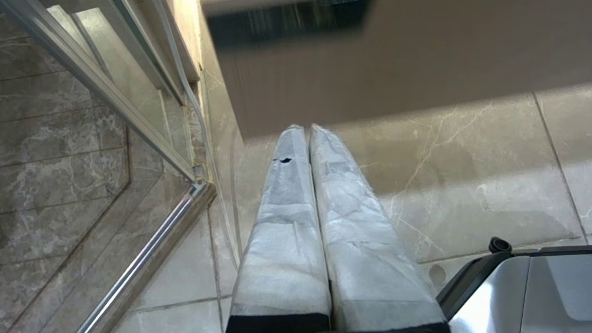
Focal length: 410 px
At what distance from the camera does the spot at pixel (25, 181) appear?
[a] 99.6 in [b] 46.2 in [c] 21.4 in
c
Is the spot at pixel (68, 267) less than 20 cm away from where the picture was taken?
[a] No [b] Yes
a
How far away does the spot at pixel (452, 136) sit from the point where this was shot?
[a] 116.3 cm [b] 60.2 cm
b
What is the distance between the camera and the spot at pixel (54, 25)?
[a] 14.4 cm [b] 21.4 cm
b
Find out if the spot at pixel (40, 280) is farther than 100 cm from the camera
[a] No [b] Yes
a
